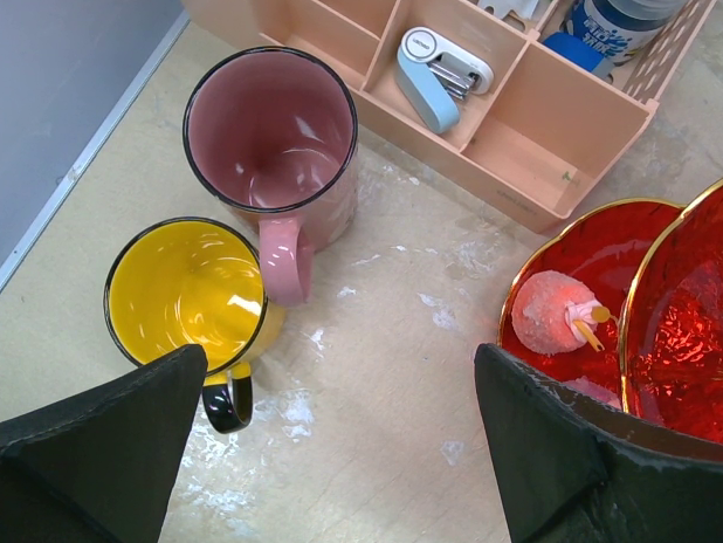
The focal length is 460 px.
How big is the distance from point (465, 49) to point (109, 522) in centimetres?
31.4

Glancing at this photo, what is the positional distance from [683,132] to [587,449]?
38.0 centimetres

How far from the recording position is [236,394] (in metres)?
0.258

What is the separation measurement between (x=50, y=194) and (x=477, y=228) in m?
0.342

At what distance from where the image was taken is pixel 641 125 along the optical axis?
26.0cm

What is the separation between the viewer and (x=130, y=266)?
9.94 inches

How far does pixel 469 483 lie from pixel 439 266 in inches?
6.07

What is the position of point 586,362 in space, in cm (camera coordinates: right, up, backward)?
(15.6, -6.3, -31.1)

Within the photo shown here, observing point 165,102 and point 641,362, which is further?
point 165,102

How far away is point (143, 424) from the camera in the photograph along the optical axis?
10.4 cm

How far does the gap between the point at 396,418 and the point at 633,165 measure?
265mm

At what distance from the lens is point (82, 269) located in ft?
1.088

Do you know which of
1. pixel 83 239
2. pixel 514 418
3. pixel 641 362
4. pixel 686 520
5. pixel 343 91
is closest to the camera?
pixel 686 520

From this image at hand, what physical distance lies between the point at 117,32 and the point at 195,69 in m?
0.070

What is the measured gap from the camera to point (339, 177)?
22.0 centimetres

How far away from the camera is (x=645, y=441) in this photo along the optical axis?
0.229ft

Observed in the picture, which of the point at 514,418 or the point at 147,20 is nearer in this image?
the point at 514,418

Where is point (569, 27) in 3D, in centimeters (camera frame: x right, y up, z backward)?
(16.1, 18.9, -35.1)

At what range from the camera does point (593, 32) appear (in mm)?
331

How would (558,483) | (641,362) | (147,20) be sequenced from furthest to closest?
(147,20) > (641,362) > (558,483)

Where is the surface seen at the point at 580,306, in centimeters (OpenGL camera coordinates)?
(13.9, -2.2, -28.6)

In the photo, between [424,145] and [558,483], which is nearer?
[558,483]

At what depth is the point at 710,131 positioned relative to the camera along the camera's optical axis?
0.355m
